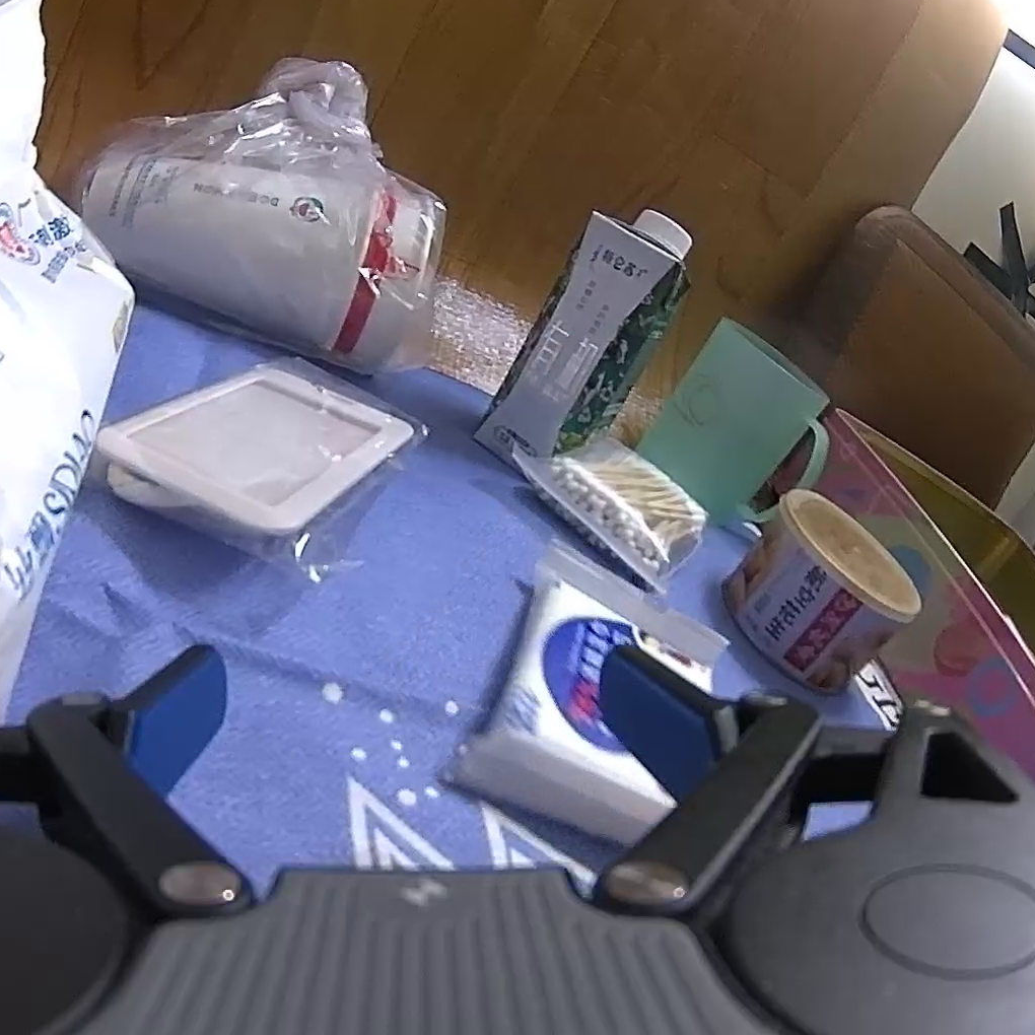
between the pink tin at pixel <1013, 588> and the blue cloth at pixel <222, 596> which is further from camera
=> The pink tin
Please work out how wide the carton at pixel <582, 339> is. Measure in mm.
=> ~52 mm
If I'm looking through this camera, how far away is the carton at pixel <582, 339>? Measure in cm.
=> ~32.1 cm
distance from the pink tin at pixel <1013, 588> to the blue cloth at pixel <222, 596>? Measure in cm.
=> ~68.7 cm
